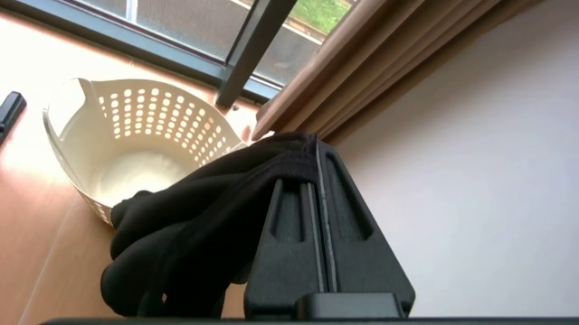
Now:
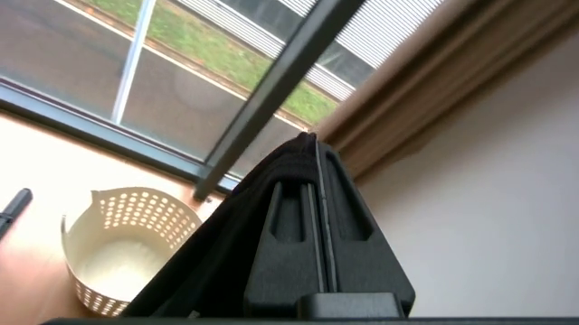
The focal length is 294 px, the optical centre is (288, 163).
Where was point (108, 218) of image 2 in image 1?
[115, 125]
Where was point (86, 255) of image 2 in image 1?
[99, 167]
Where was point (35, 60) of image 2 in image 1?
out of view
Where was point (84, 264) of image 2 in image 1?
[100, 176]
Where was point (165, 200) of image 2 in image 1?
[180, 99]
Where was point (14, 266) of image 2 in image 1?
[20, 181]
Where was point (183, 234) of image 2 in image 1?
[207, 142]
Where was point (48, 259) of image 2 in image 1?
[58, 174]
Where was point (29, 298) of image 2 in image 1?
[43, 215]
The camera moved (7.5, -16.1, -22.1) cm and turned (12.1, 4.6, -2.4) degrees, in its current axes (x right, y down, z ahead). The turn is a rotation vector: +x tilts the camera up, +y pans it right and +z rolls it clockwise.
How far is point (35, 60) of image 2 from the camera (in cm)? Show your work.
Same point in image 1: out of view, so can't triangulate
Depth by eye ≈ 113.1 cm
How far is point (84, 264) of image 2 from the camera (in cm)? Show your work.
Same point in image 1: (100, 176)
Lens distortion: small
Without the rotation = (100, 176) rotated by (-12.1, -4.6, 2.4) degrees = (56, 233)
Shift in y = 233 − 264 = -31 px
Pixels from centre = 233 − 163 = 70 px
Depth = (focal length × move down − pixels from centre × move ahead) ÷ shift = (294 × (-16.1) − 70 × (-22.1)) ÷ (-31) = (-4733.4 − (-1547)) ÷ (-31) = -3186.4 ÷ (-31) = 102.8 cm
